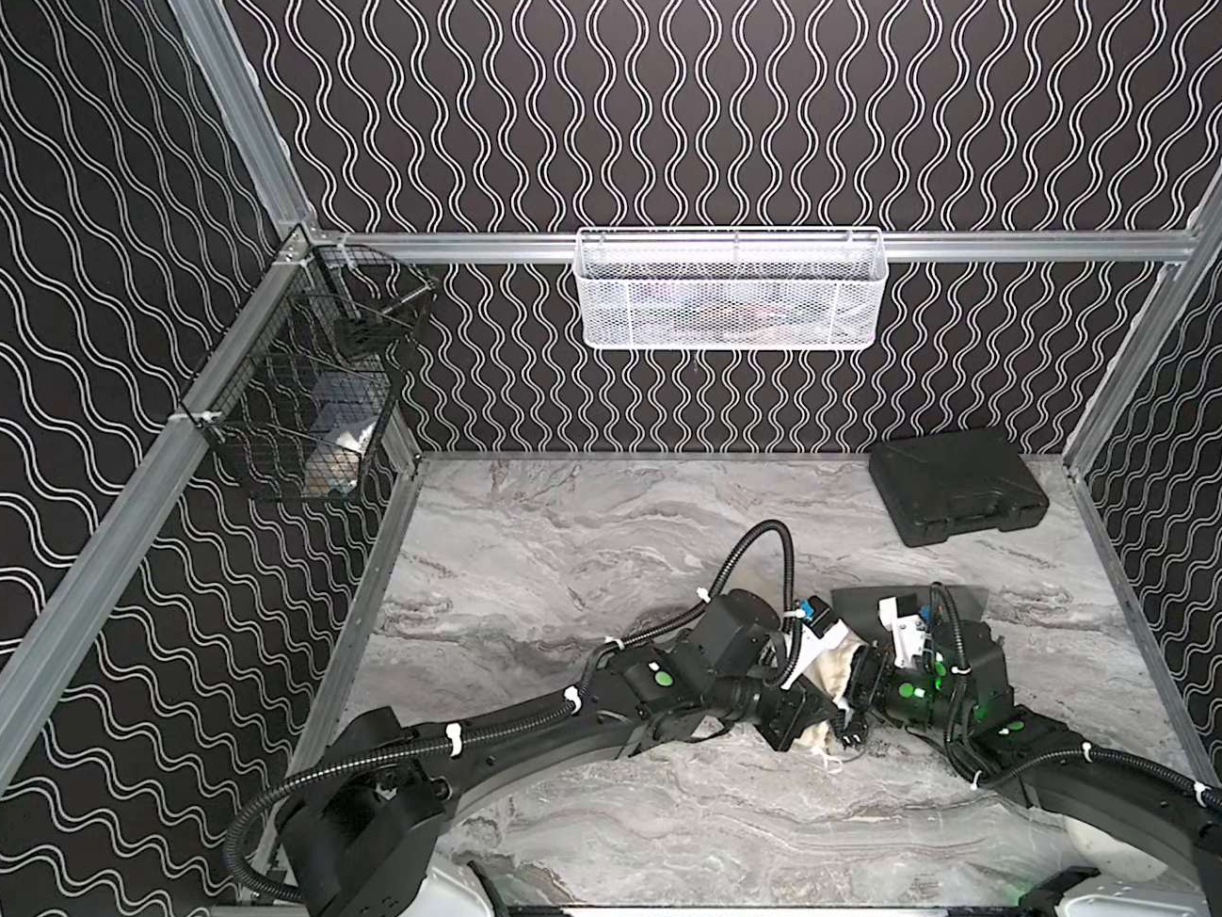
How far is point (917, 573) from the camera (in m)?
1.08
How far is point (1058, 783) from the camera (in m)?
0.59
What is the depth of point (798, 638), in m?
0.67
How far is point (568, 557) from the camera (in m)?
1.10
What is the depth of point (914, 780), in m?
0.88
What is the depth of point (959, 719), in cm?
68.3
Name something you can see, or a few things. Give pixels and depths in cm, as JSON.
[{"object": "black plastic case", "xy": [939, 485], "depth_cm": 111.9}, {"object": "black wire basket", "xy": [333, 314], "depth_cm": 97.9}]
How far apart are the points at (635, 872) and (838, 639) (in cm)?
37.3
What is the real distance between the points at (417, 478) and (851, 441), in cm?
76.7
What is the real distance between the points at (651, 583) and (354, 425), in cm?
44.9
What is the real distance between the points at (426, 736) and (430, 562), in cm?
67.1
